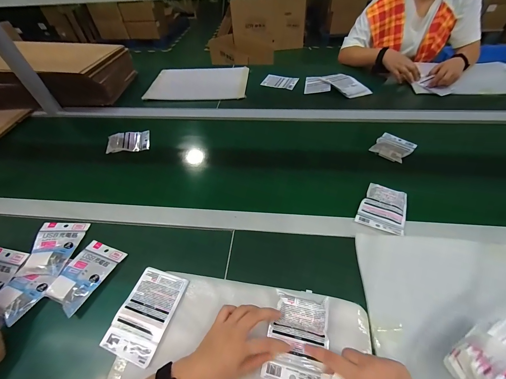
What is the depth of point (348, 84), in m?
0.901
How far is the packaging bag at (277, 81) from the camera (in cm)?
98.7
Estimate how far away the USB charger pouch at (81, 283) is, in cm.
47.5
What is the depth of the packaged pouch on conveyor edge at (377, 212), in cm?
54.3
